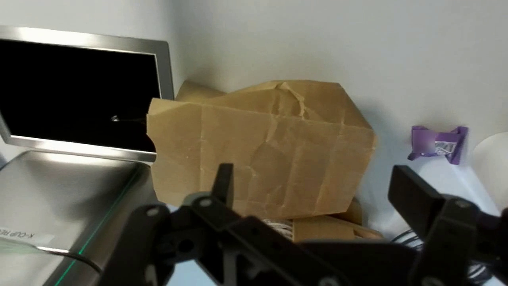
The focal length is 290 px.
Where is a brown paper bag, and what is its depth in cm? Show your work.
Pixel: (286, 128)
Edges: (156, 151), (374, 148)
Size in pixels = √((374 − 156)² + (151 − 148)²) = 218 px
Actual size ≈ 23.8 cm
Depth = focal length × actual size ÷ size in pixels = 290 × 23.8 ÷ 218 = 31.7 cm
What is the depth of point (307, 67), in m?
0.348
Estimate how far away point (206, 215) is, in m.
0.107
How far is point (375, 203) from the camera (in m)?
0.449
